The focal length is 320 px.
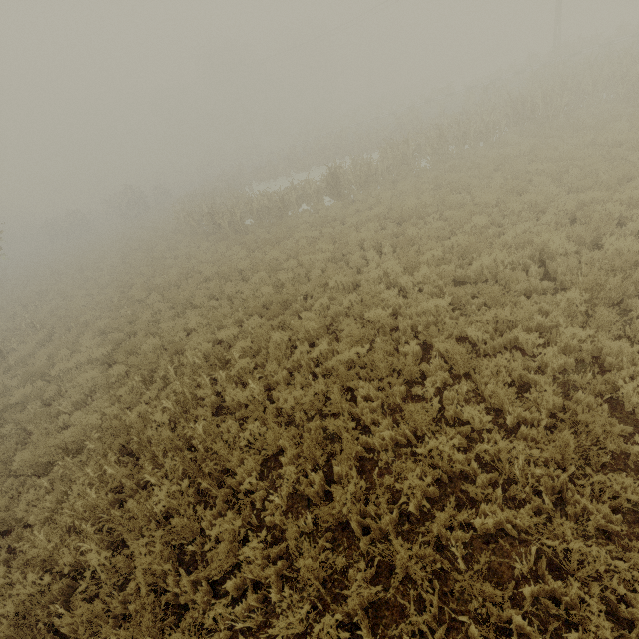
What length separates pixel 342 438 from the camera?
18.7 ft

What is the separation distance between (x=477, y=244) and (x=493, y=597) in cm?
760

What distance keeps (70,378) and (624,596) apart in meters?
13.2

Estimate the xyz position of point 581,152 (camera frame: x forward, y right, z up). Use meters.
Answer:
(11.34, 9.31, 5.94)

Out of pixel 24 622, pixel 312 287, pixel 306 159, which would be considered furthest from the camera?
pixel 306 159

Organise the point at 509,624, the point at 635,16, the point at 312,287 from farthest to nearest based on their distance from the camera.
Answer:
the point at 635,16 > the point at 312,287 > the point at 509,624

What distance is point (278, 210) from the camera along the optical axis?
62.4 feet

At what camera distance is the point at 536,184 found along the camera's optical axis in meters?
11.0

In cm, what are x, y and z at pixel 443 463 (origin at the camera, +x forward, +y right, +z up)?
(455, 177, -205)

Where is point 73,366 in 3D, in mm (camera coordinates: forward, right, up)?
(11172, -8606, -1658)

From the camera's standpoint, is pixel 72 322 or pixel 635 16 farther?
pixel 635 16

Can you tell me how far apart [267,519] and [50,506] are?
479 centimetres

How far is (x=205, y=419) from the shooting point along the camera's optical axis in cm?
704

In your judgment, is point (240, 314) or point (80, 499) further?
point (240, 314)

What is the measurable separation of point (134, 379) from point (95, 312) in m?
8.28

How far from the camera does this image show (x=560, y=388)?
206 inches

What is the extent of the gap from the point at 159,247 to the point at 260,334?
15.7 meters

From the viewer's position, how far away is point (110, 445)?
7.18 m

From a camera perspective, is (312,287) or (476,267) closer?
(476,267)

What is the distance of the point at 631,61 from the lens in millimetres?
16359

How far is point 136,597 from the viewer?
4.62 m

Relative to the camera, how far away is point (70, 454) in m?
7.11
